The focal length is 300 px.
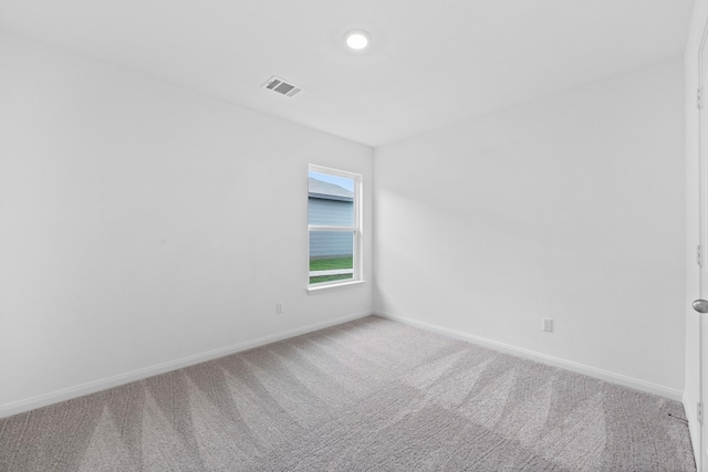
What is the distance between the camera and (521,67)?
2336 millimetres

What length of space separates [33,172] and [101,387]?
5.33 ft

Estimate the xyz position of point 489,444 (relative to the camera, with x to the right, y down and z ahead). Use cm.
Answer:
(78, 120, 171)

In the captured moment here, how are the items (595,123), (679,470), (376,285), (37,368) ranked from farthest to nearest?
(376,285)
(595,123)
(37,368)
(679,470)

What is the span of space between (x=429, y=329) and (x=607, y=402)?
5.91 feet

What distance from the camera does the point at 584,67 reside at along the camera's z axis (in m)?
2.32

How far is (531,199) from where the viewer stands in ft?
9.45

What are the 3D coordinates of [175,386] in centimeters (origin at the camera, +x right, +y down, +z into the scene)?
(-140, 118, 235)

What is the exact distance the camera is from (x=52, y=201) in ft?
6.91

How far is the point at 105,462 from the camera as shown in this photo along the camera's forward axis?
5.15 ft

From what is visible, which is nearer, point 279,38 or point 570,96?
point 279,38

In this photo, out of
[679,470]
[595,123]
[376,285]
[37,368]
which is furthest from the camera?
[376,285]

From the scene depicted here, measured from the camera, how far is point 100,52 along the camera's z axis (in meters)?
2.18

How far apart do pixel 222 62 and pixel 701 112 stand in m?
3.04

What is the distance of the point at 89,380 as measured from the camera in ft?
7.35

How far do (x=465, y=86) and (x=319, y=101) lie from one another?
1.35m

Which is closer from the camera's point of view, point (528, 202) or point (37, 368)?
point (37, 368)

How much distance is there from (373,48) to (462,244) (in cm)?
221

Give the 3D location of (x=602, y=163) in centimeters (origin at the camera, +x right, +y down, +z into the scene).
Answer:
(204, -60, 246)

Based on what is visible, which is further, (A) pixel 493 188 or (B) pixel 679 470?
(A) pixel 493 188

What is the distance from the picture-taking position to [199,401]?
2.14 meters

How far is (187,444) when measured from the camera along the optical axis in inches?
67.2

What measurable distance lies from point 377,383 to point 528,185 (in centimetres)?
230
